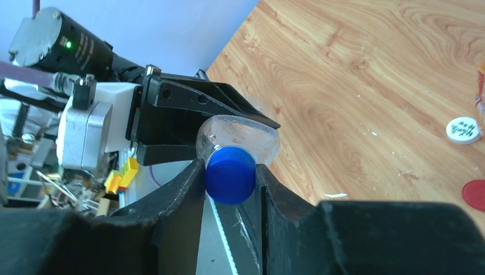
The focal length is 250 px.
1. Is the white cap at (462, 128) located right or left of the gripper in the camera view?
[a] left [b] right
[b]
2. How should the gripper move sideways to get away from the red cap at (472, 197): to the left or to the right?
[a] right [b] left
[b]
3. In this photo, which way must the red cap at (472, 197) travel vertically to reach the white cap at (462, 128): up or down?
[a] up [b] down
[a]
